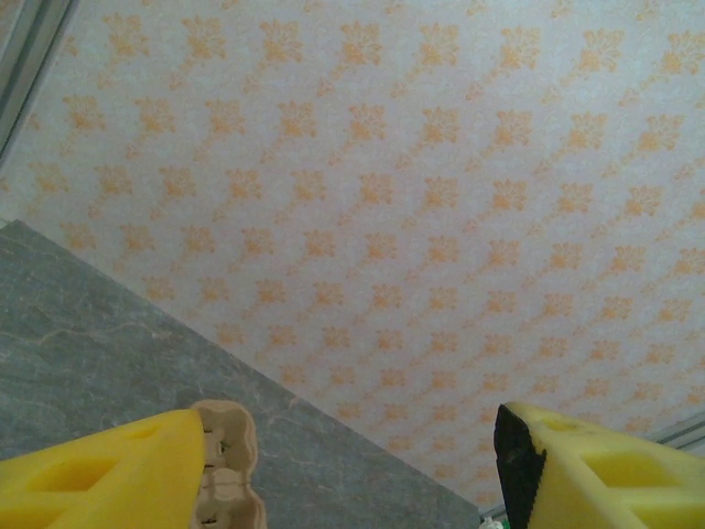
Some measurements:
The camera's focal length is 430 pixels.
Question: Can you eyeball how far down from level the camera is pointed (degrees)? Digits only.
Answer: 25

